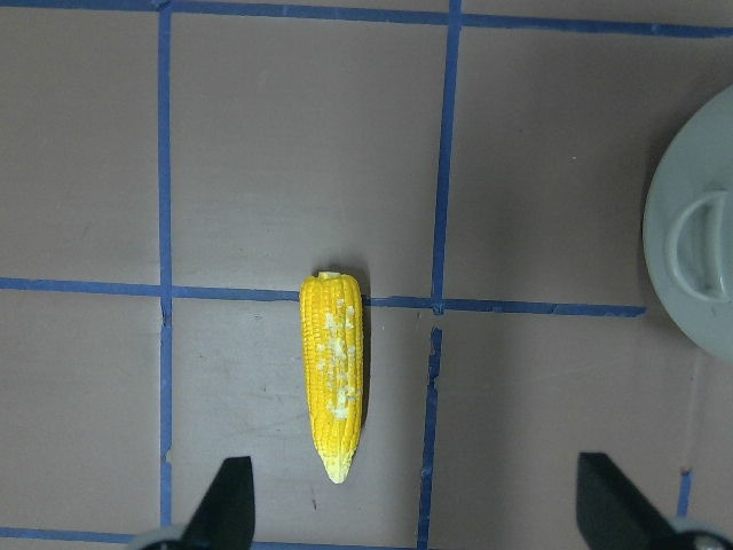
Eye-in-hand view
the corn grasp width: 5 cm
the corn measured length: 18 cm
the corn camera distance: 42 cm
